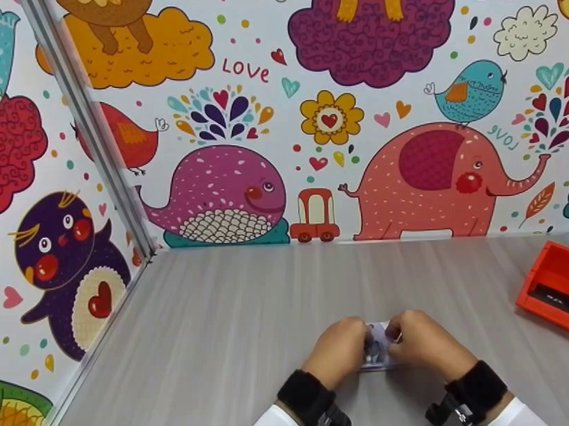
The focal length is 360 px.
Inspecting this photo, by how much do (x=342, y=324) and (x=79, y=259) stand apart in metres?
0.589

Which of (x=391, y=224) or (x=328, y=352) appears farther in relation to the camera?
(x=391, y=224)

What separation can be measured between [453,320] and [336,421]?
340mm

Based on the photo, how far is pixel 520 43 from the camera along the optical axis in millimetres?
669

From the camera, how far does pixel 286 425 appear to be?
510 mm

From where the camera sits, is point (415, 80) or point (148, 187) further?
point (148, 187)

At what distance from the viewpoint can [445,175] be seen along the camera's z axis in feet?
2.813

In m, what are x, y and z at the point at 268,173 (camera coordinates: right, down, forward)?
(-0.036, -0.098, 0.911)

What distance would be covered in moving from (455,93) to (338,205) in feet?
1.266

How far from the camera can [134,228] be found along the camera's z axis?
1022mm

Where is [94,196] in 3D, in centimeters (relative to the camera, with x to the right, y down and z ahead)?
(-43.2, -3.9, 90.5)

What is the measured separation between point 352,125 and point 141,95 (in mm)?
469

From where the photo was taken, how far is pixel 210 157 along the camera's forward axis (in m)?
0.908

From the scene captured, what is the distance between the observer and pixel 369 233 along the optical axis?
0.983m

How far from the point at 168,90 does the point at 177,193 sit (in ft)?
0.868

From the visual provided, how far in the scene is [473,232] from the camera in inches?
37.10

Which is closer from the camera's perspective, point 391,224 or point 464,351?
point 464,351

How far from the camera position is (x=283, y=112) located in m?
0.822

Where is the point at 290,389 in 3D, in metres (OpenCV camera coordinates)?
(0.010, 0.257, 0.539)

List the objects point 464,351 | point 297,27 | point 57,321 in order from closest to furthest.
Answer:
point 464,351 → point 297,27 → point 57,321

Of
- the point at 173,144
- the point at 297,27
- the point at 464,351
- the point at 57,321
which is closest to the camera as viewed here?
the point at 464,351

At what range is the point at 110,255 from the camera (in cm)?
95.5

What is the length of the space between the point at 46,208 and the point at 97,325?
0.297 metres
